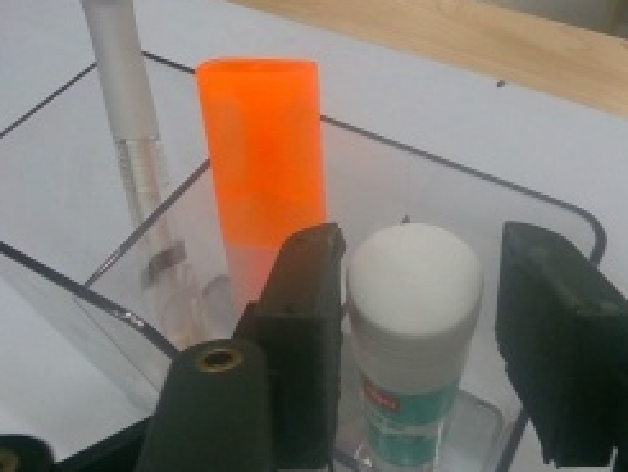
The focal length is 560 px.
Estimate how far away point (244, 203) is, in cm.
12.4
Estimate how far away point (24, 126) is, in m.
0.128
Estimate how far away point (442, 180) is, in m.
0.120
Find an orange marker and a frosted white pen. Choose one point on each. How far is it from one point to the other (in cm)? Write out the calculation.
Orange marker: pixel (260, 93), depth ≈ 11.1 cm
Frosted white pen: pixel (119, 52), depth ≈ 13.2 cm
Gap across the image ≈ 4.2 cm
Depth gap = 13.2 − 11.1 = 2.1 cm
Distance = √(gap across the image² + depth gap²) = √(4.2² + 2.1²) = 4.7 cm
